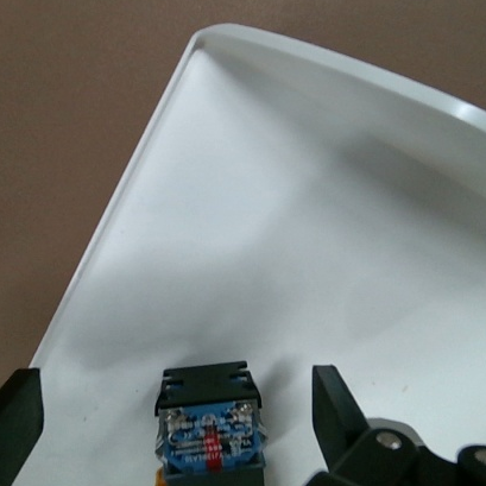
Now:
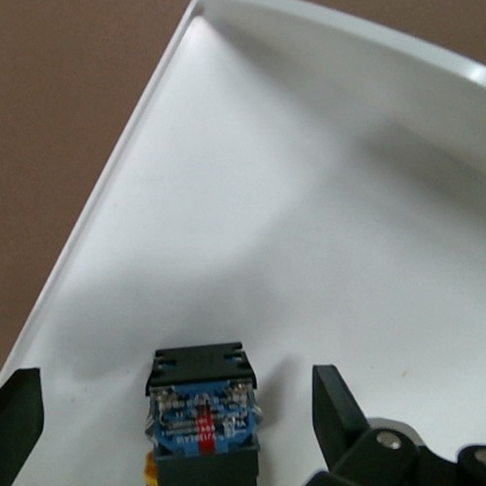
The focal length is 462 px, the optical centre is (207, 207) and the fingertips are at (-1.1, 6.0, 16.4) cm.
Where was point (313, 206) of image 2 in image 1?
[302, 215]
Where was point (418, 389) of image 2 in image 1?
[419, 398]
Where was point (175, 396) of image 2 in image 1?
[183, 418]
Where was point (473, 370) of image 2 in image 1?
[472, 378]
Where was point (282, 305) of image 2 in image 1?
[279, 312]
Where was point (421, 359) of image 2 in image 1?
[420, 369]
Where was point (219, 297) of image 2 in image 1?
[220, 309]
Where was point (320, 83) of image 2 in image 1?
[312, 106]
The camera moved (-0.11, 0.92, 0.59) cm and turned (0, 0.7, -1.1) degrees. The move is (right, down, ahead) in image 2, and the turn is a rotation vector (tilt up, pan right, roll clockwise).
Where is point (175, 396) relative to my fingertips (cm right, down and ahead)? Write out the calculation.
Match in image 1: (183, 418)
Lens distortion: small
Without the rotation = (183, 418) rotated by (0, -0.7, 1.1) degrees = (173, 418)
Shift in y = 418 − 396 = 22 px
Pixels from centre = 418 − 207 = 211 px
Depth = (focal length × move down − pixels from centre × move ahead) ÷ shift = (462 × 0.92 − 211 × 0.59) ÷ 22 = (425.04 − 124.49) ÷ 22 = 300.55 ÷ 22 = 13.7 cm
Right of the camera = (x − centre x) × depth ÷ focal length = (175 − 207) × 13.7 ÷ 462 = -0.9 cm
Down from the camera = (y − centre y) × depth ÷ focal length = (396 − 207) × 13.7 ÷ 462 = 5.6 cm
From the fingertips = (right, down, depth) − fingertips = (-0.9, 5.6, 13.7) − (-1.1, 6.0, 16.4) = (0.2, -0.4, -2.7) cm
If I closed now, would that point be between the fingertips? maybe
